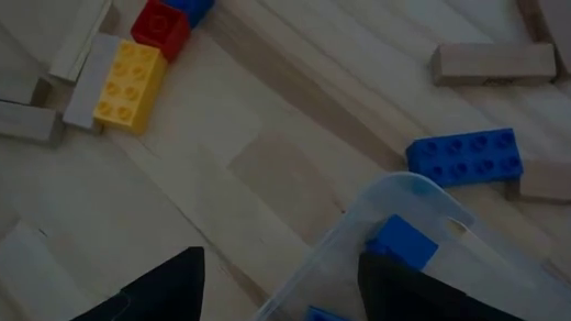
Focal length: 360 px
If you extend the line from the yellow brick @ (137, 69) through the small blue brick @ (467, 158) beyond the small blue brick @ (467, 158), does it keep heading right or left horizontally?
right

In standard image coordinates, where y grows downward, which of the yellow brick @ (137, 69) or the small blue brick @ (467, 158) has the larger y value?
the small blue brick

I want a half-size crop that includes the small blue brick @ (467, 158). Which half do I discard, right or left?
left

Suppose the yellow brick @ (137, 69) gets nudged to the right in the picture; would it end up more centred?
yes

